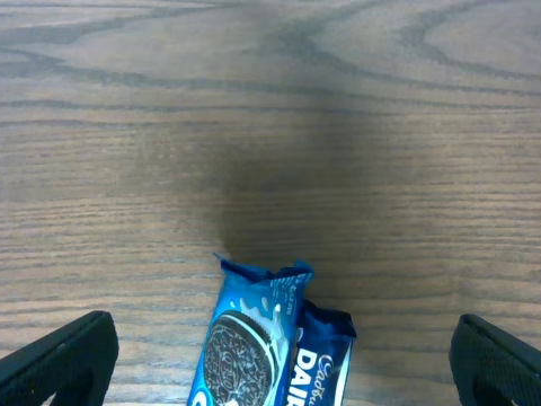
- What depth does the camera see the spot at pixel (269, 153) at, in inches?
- ~9.6in
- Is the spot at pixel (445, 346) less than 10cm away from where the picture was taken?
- No
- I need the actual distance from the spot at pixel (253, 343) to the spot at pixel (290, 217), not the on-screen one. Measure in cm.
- ~8.5cm
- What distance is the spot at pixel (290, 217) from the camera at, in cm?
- ~23.2cm
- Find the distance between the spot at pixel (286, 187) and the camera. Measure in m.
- ~0.237m
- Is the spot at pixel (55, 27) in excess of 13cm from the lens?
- Yes
